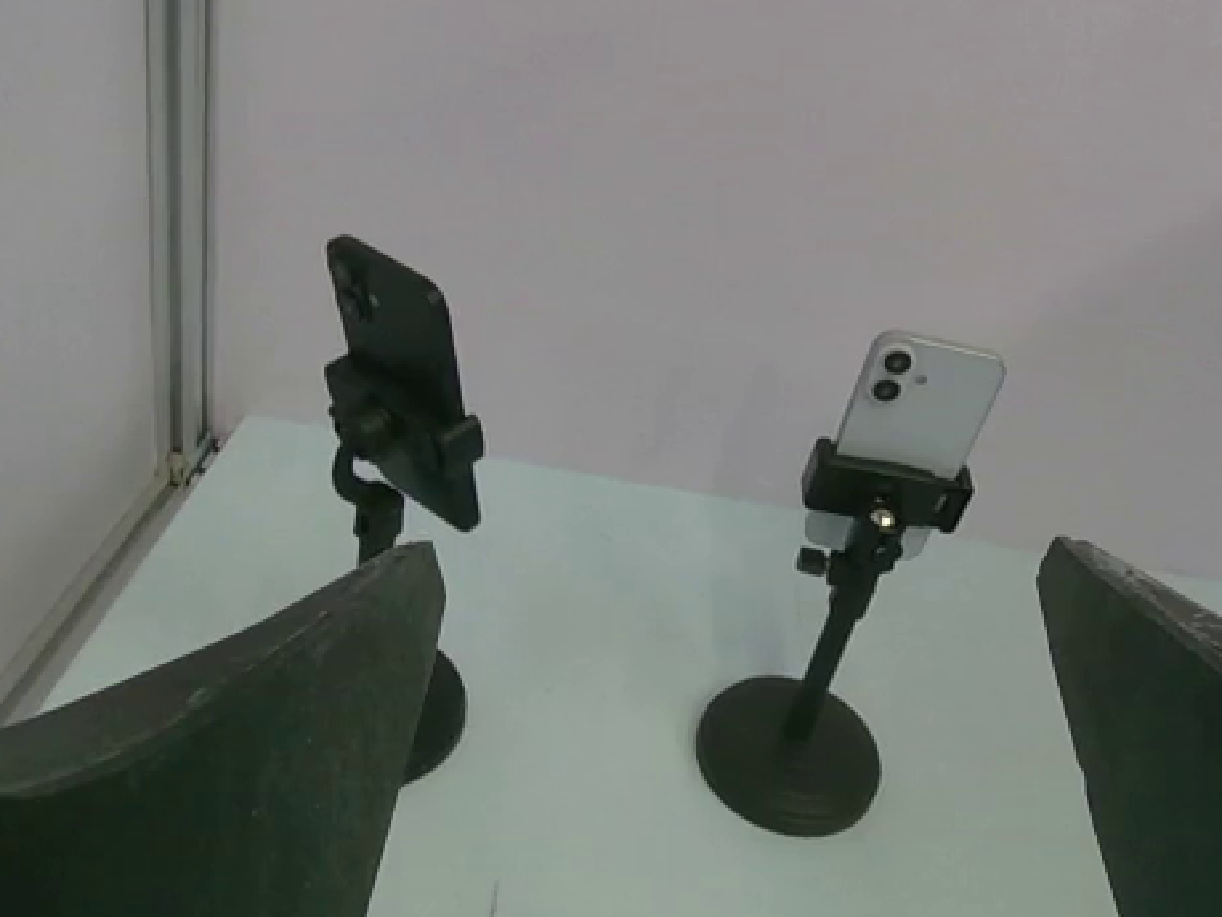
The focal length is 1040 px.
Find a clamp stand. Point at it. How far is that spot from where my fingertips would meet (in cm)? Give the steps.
Where the fingertips would meet: at (737, 541), depth ≈ 14.9 cm
Clamp stand: at (785, 753), depth ≈ 60.1 cm
Ahead = object depth - fingertip depth = 60.1 - 14.9 = 45.2 cm
Right of the fingertips ≈ 2.2 cm
Down from the fingertips ≈ 17.7 cm
Distance = √(ahead² + right² + down²) = √(45.2² + 2.2² + 17.7²) = 48.6 cm
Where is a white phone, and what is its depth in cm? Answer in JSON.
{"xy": [920, 397], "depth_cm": 53.7}
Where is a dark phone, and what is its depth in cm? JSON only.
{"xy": [402, 357], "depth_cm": 44.9}
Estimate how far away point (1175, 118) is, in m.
0.713
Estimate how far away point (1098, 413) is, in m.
0.833
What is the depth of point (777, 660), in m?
0.693
